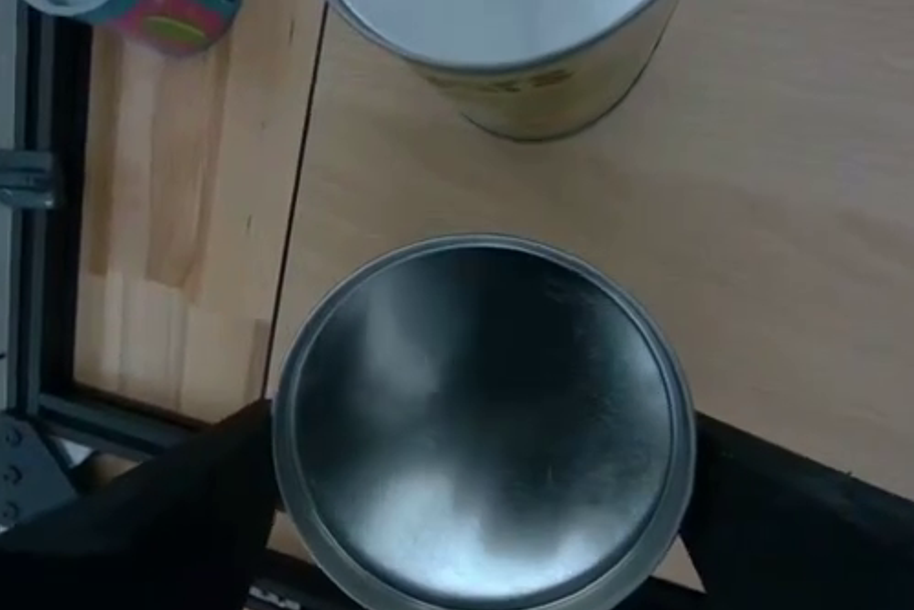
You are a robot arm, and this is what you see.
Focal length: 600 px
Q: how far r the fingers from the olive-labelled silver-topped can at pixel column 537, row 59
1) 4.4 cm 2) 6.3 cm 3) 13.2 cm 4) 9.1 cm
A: 2) 6.3 cm
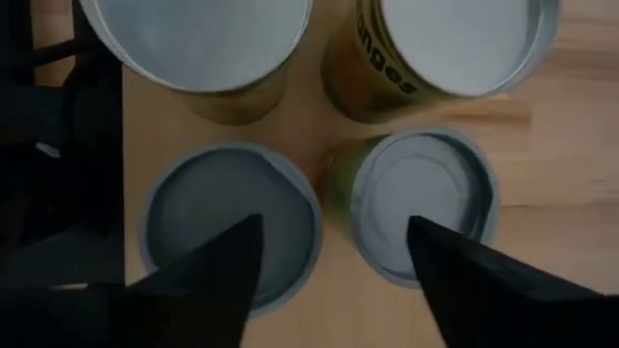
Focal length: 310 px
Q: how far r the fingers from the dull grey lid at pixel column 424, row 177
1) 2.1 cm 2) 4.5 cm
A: 2) 4.5 cm
